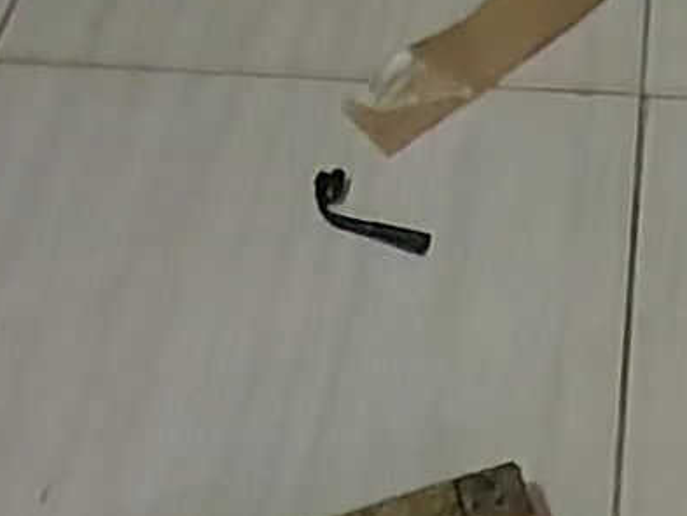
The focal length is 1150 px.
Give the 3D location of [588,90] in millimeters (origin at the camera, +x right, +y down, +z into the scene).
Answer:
(147, -101, 681)

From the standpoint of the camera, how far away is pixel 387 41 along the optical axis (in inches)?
29.55

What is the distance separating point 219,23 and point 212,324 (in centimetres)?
23.5

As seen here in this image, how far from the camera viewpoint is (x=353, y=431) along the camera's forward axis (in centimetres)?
57.7

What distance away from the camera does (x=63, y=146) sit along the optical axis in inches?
28.79

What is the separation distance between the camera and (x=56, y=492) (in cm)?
59.1

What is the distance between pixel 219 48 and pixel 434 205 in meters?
0.198

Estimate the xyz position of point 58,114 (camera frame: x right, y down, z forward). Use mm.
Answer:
(-162, -85, 749)

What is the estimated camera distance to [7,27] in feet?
2.625

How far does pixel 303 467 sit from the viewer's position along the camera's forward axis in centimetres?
57.2

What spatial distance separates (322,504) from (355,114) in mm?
242

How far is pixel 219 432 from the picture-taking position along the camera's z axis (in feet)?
1.951

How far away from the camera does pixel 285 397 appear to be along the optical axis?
60.0cm

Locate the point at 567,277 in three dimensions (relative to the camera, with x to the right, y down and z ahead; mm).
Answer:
(120, 10, 610)

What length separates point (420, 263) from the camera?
630 millimetres

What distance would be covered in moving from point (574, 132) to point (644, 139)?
4.1 centimetres
